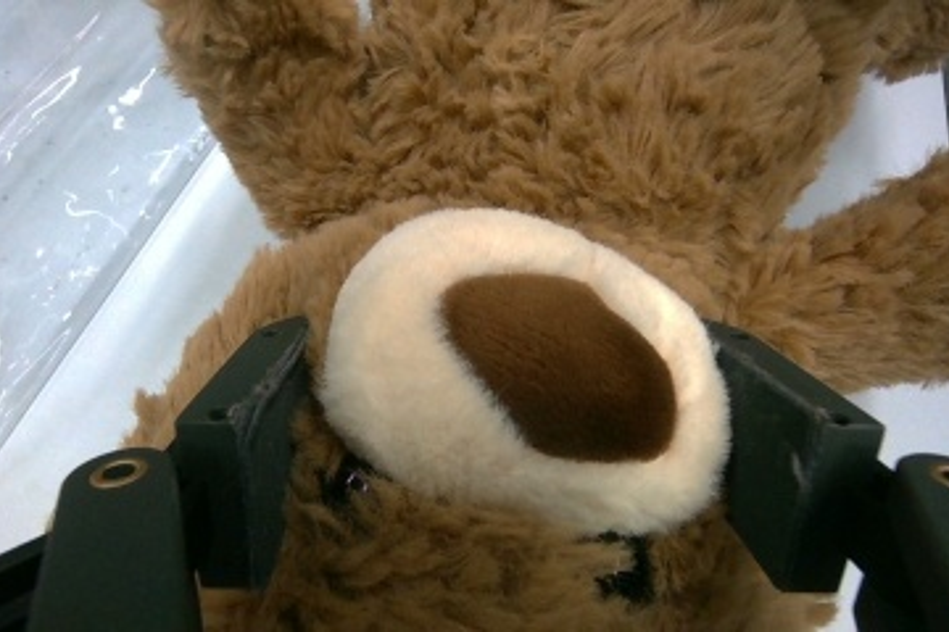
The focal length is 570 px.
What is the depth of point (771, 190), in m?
0.131
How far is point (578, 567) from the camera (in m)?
0.081
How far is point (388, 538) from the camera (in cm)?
8.3
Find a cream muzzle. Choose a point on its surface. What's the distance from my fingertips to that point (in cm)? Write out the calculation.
Where the fingertips would meet: pixel (494, 354), depth ≈ 11.4 cm
Cream muzzle: pixel (520, 383), depth ≈ 8.2 cm
Forward = object depth - fingertip depth = 8.2 - 11.4 = -3.2 cm
Right of the fingertips ≈ 0.1 cm
Down from the fingertips ≈ 0.2 cm
Total distance = √(forward² + right² + down²) = √((-3.2)² + 0.1² + 0.2²) = 3.2 cm
